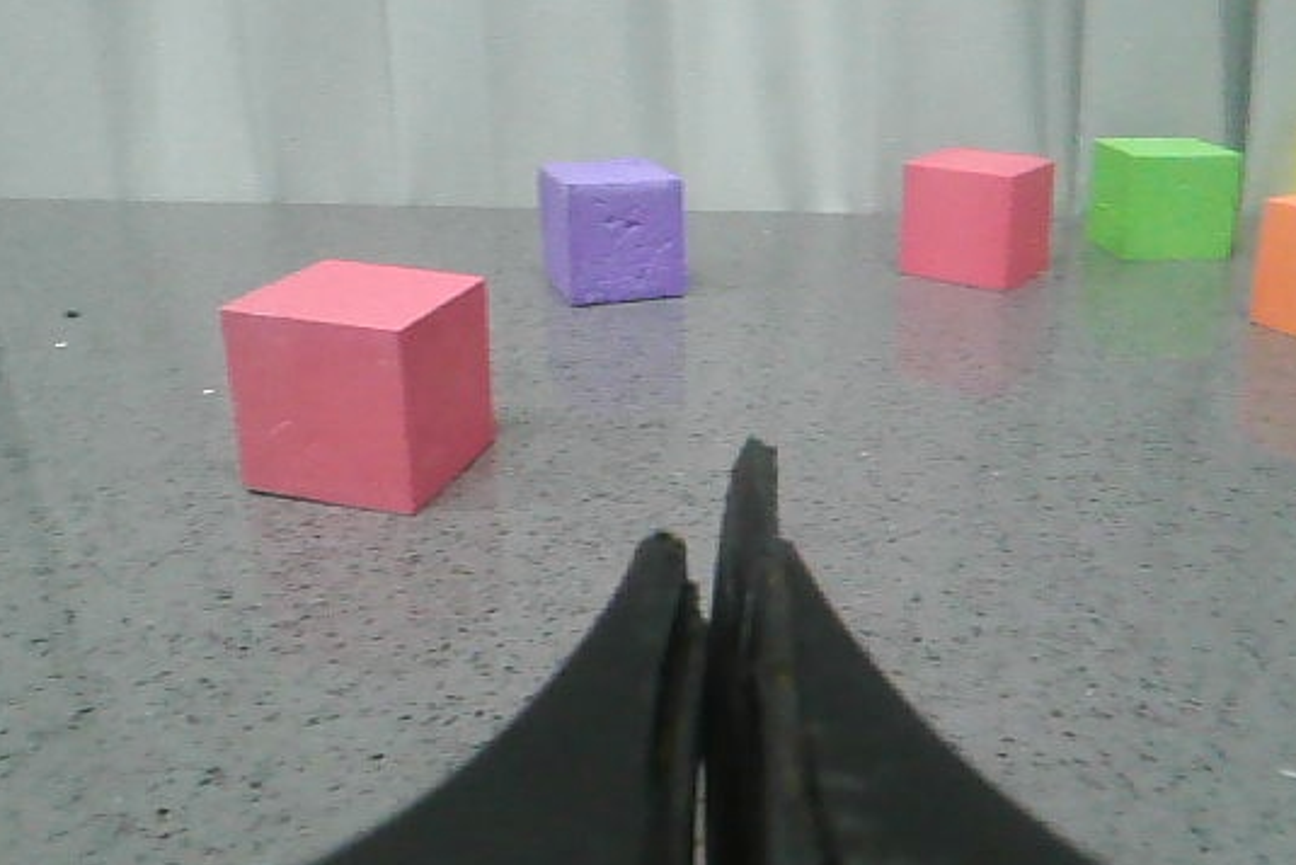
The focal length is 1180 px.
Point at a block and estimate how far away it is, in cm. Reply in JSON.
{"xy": [357, 362], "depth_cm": 35.4}
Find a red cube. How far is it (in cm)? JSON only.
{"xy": [977, 204], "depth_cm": 60.5}
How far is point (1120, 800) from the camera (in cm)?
25.1
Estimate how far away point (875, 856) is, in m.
0.066
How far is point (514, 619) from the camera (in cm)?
31.3
